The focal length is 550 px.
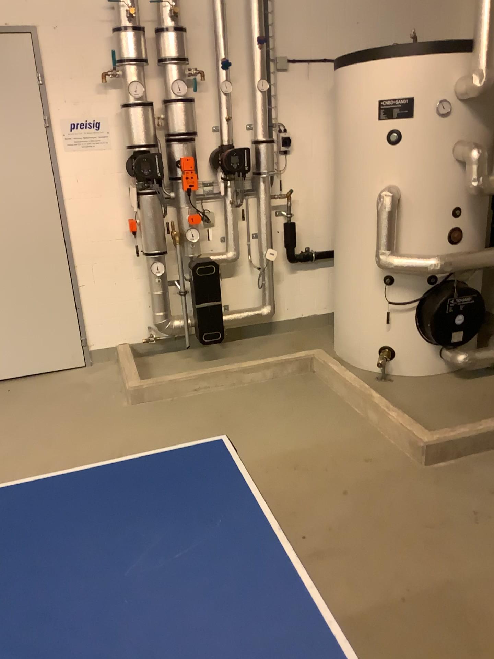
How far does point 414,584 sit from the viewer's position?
76.7 inches

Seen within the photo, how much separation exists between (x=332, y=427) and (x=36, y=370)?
220 centimetres

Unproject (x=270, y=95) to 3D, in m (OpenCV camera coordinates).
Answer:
(0.17, -1.59, 3.82)

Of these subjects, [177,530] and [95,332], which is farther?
[95,332]

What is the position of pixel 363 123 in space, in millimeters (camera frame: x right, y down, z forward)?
(696, -1183, 3252)

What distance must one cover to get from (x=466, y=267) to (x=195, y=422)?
1887 millimetres

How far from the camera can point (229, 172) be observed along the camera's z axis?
3.82m

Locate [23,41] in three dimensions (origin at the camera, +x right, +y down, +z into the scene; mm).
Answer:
(-1361, -1717, 3338)

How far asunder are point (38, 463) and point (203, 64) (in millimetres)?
2662

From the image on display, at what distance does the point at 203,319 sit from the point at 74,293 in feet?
3.06

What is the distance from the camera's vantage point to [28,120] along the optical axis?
3461 millimetres

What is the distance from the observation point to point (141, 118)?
3430 mm

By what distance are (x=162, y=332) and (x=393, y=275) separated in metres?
1.72

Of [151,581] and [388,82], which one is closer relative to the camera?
[151,581]

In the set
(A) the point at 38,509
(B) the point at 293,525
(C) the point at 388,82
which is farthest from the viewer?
(C) the point at 388,82

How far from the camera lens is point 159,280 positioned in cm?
393

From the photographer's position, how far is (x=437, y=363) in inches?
138

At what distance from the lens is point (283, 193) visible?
411cm

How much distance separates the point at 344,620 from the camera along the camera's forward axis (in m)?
1.82

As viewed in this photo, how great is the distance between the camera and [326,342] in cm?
418

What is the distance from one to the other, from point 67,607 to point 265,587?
1.17ft

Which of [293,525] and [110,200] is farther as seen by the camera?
[110,200]

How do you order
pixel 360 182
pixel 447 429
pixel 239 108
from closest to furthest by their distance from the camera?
pixel 447 429 → pixel 360 182 → pixel 239 108
